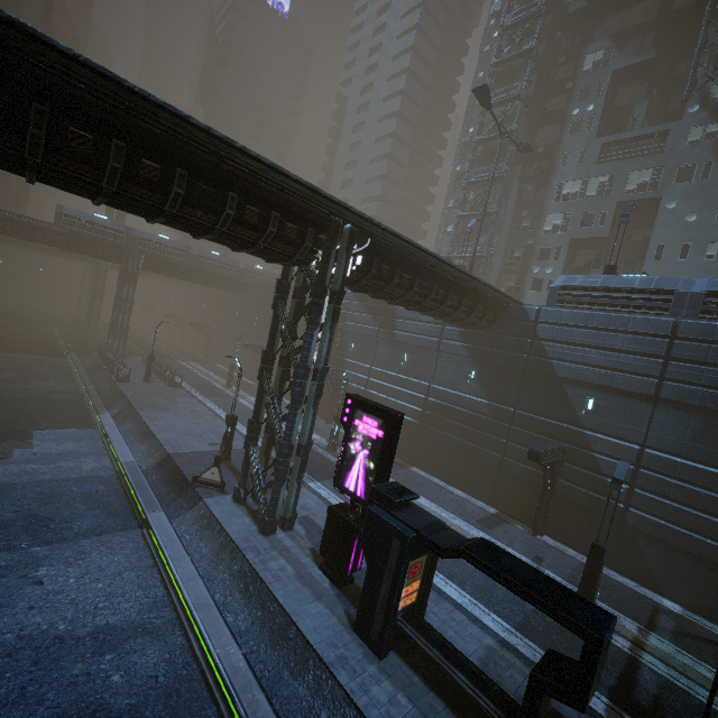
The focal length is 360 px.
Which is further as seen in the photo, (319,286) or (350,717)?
(319,286)

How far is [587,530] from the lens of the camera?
1772 cm

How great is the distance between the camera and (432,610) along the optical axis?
455 inches

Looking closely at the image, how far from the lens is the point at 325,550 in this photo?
1220 cm

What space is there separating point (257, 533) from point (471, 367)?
1585 cm

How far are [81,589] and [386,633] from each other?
9159 millimetres

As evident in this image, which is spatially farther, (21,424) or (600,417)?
(21,424)

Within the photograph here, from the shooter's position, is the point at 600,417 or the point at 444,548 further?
the point at 600,417

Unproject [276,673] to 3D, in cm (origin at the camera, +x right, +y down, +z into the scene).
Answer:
(-212, 809, 923)

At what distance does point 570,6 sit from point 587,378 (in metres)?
38.5

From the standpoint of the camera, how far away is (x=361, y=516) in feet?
39.1

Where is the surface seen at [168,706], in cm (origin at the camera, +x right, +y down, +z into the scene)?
(-436, 796, 823)

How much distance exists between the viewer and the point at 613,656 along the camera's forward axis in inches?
445

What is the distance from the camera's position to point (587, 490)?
17.8 m

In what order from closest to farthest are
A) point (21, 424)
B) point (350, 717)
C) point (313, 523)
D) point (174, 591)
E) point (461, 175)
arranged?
point (350, 717)
point (174, 591)
point (313, 523)
point (21, 424)
point (461, 175)

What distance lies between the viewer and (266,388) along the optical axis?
1465cm

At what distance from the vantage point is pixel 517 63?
37.0 metres

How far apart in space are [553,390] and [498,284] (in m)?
20.6

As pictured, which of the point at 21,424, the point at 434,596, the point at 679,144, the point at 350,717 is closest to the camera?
the point at 350,717

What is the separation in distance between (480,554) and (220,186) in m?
11.5

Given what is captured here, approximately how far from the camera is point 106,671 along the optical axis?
28.4ft

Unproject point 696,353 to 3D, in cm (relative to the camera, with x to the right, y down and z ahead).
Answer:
(1453, -22, 1548)

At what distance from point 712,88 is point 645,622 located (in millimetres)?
36831
